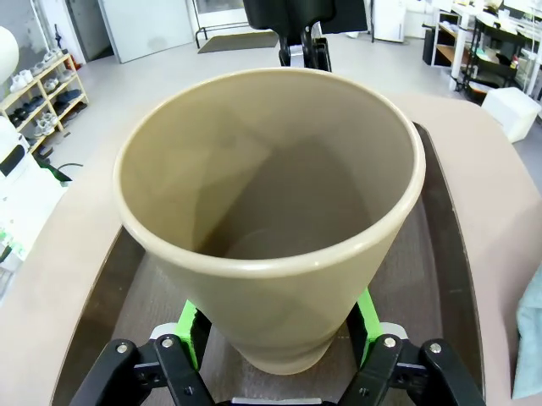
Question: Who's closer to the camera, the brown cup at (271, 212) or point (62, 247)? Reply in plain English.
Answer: I'd say the brown cup at (271, 212).

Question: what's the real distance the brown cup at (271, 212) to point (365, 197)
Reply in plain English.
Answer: 4.9 centimetres or so.

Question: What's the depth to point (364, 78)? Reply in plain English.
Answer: I'd say 231.3 centimetres.

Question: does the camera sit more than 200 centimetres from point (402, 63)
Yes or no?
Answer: yes

